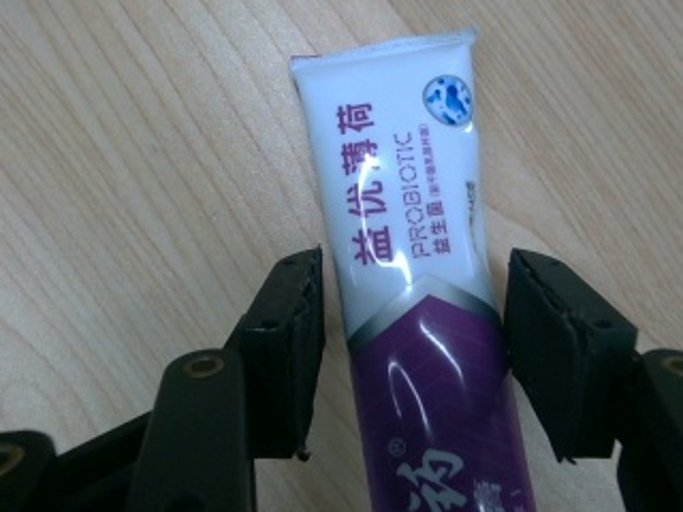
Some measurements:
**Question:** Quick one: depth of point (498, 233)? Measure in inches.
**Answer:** 4.5

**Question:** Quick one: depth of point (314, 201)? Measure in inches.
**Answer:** 4.6

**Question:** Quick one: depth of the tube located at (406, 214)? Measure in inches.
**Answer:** 3.8

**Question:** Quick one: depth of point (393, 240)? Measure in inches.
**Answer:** 3.8

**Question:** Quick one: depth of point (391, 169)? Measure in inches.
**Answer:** 3.9

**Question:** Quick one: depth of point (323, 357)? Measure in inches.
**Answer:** 4.4

